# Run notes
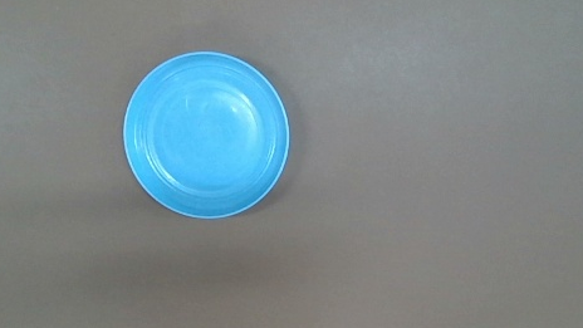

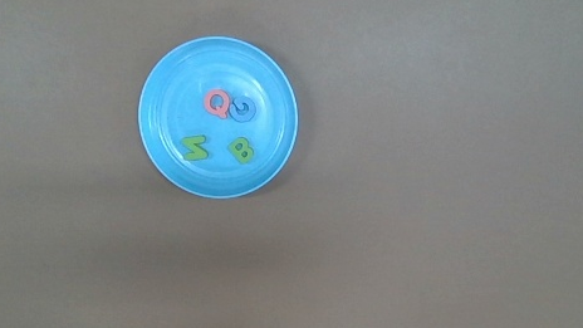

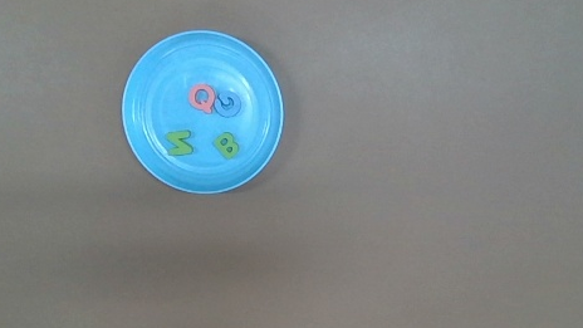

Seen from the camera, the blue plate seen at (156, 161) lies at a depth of 615 mm.
